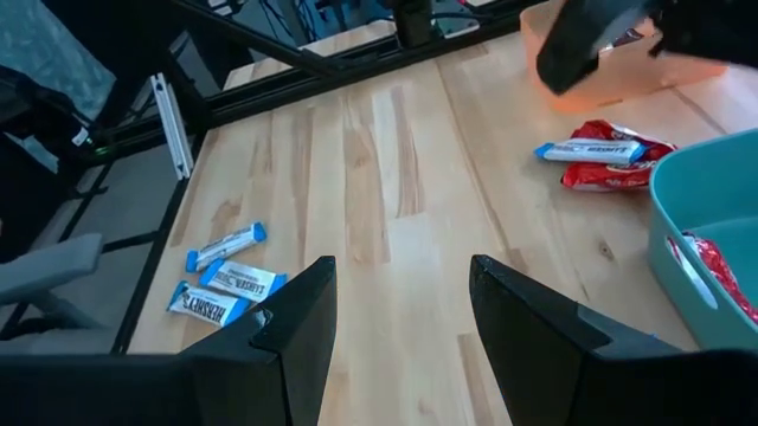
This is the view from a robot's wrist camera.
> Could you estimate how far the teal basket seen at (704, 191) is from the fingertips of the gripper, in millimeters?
264 millimeters
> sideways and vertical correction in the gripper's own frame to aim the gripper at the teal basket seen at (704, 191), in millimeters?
213 millimeters to the right, 24 millimeters down
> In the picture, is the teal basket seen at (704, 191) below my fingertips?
no
